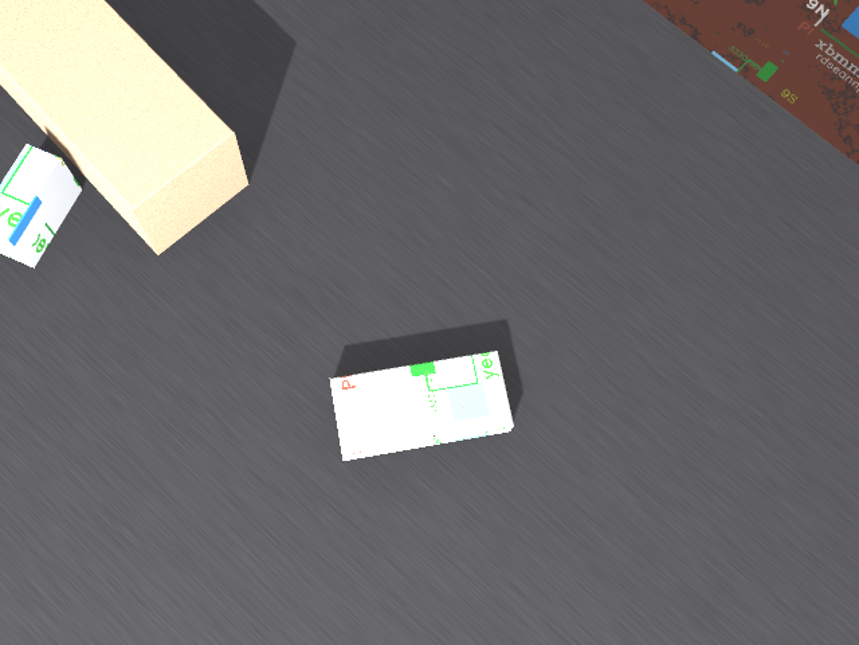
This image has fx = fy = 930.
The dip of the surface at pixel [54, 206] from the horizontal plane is 90 degrees.
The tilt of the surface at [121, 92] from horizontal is 0 degrees.
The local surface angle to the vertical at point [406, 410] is 90 degrees.
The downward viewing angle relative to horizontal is 72 degrees.
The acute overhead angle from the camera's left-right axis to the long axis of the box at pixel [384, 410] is 11 degrees.
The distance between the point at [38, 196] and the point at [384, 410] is 9.9 in.
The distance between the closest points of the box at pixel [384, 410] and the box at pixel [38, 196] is 8.2 in.
